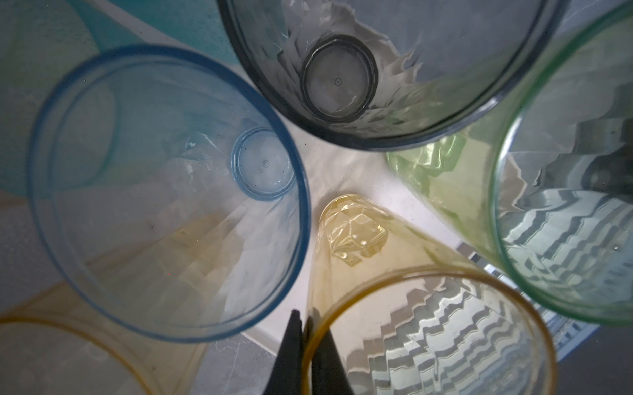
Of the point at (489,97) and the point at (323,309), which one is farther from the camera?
point at (323,309)
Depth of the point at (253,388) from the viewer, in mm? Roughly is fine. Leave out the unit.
258
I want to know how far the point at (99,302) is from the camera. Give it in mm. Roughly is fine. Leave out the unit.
71
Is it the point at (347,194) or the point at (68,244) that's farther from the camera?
point at (347,194)
